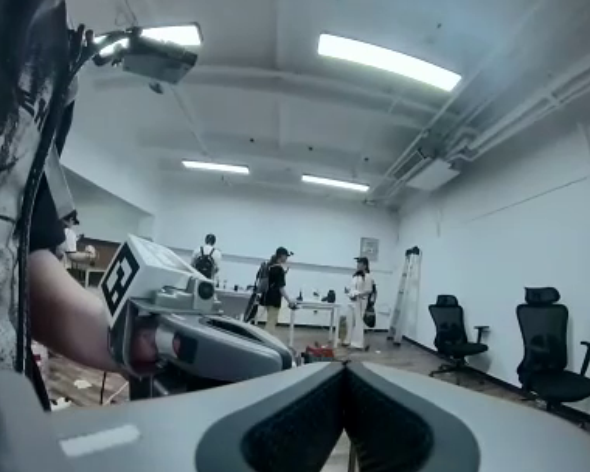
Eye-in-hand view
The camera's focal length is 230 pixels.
**Question:** Which is the closer of the two, the ladder at (x=404, y=297) or point (x=185, y=115)?
**Answer:** The ladder at (x=404, y=297) and point (x=185, y=115) differ in depth, and the closer of them is point (x=185, y=115).

**Question:** Camera distance of point (x=360, y=356)?
**Answer:** From the viewpoint of this photo, point (x=360, y=356) is 3.23 m away.

**Question:** From the camera's point of view, is point (x=225, y=230) or point (x=267, y=301) farther away?
**Answer:** From the camera's viewpoint, the farther of point (x=267, y=301) and point (x=225, y=230) is point (x=225, y=230).

**Question:** Find the distance between point (x=466, y=225) and the camera.
**Answer:** The image puts point (x=466, y=225) at a depth of 2.78 m.

**Question:** So how far away from us is point (x=537, y=308) in this picture?
**Answer:** The camera depth at point (x=537, y=308) is 1.22 m.

